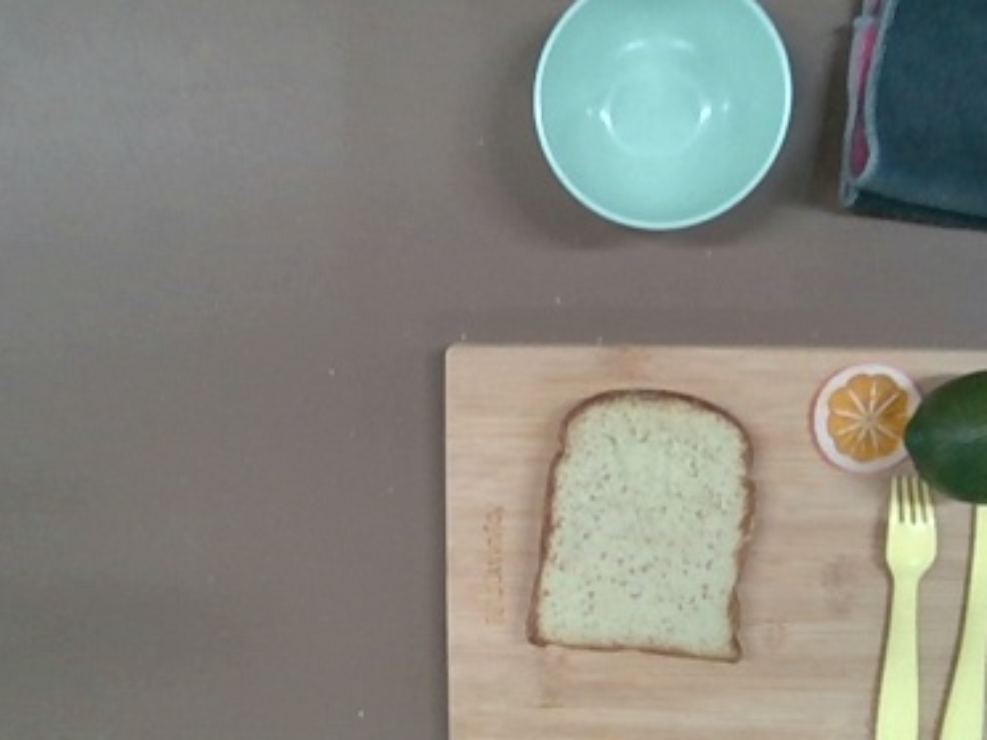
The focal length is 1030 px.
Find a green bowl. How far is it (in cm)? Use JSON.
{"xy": [661, 80], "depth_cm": 51.8}
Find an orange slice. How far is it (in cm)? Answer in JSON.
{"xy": [860, 412], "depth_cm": 53.3}
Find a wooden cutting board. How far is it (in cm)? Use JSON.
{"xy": [797, 698], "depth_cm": 56.8}
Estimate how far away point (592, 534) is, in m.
0.56
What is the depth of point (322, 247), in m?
0.56
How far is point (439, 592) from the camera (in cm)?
58.7
